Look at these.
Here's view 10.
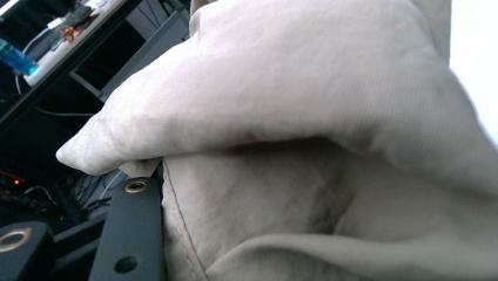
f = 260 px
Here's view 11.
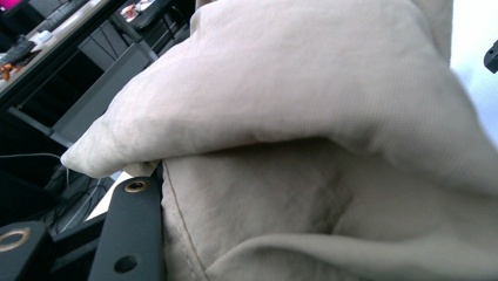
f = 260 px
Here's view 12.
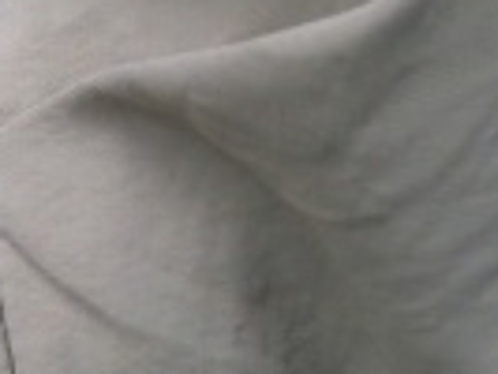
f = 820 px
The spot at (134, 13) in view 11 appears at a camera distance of 1.94 m.
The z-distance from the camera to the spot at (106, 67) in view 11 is 1.88 m.
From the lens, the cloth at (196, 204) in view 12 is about 0.07 m away.
